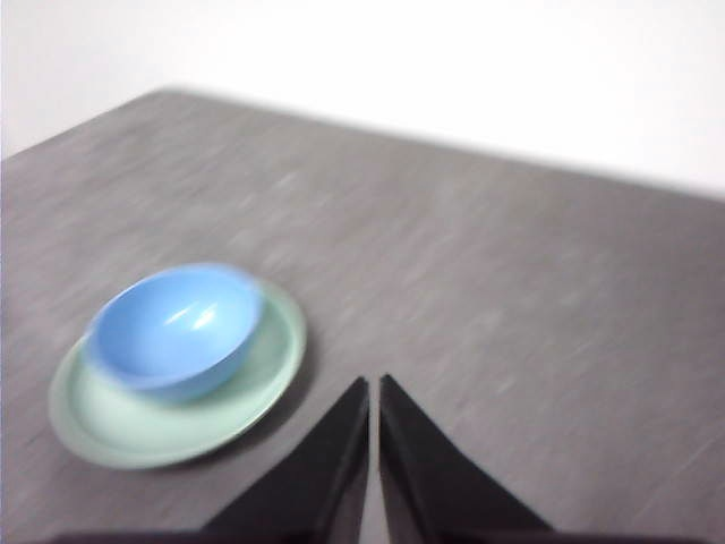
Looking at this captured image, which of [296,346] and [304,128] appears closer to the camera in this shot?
[296,346]

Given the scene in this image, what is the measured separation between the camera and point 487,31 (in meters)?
0.677

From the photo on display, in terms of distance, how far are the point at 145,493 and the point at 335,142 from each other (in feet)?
1.890

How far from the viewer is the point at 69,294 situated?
0.541 m

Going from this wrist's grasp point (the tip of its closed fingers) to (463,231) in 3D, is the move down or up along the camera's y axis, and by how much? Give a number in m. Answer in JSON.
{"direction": "up", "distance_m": 0.077}

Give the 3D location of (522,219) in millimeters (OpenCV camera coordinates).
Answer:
(188, -64, 636)

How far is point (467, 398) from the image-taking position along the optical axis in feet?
1.418

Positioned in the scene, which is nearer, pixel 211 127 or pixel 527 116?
pixel 527 116

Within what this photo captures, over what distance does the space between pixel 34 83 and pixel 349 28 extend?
2.692 feet

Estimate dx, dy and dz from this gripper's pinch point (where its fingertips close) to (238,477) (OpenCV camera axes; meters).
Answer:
(-0.100, 0.124, 0.257)

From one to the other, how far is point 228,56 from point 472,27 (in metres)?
0.433

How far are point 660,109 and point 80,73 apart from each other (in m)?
1.069

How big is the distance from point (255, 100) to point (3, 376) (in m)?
0.618

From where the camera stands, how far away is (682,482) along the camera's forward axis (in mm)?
372

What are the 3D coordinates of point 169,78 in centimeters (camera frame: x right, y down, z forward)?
(-38.2, -36.2, 96.9)

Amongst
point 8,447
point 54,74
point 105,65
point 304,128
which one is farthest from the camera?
point 54,74

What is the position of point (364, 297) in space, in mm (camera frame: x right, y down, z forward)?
(-8, 28, 531)

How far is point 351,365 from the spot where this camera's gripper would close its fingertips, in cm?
34.2

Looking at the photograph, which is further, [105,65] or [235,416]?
[105,65]

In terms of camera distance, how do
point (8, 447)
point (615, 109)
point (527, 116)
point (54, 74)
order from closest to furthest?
point (8, 447) → point (615, 109) → point (527, 116) → point (54, 74)

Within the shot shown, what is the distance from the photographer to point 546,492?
368 mm

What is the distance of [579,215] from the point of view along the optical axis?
64.0 centimetres

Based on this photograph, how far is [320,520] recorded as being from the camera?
6.9 cm

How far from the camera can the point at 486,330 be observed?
0.492 m

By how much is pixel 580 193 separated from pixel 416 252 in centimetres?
25.5

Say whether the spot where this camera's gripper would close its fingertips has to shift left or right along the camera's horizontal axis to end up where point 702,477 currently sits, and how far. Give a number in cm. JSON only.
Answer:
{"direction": "right", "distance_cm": 24.2}

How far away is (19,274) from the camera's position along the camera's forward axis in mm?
566
